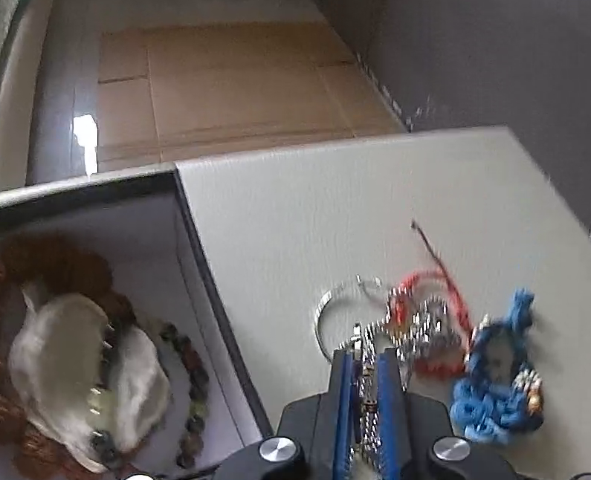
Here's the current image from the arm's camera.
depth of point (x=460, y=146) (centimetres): 31.6
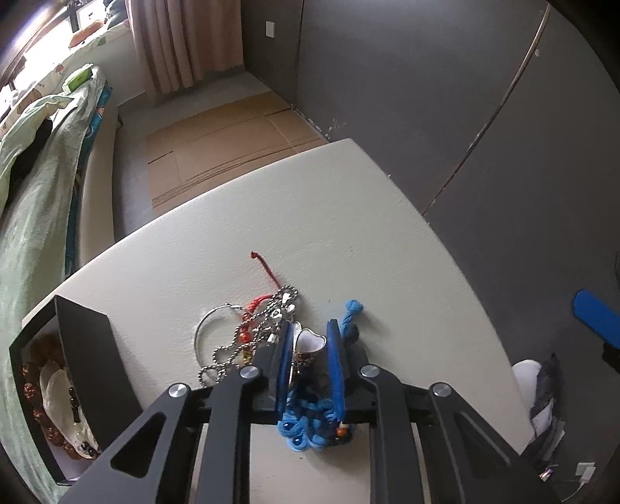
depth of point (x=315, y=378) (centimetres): 13.0
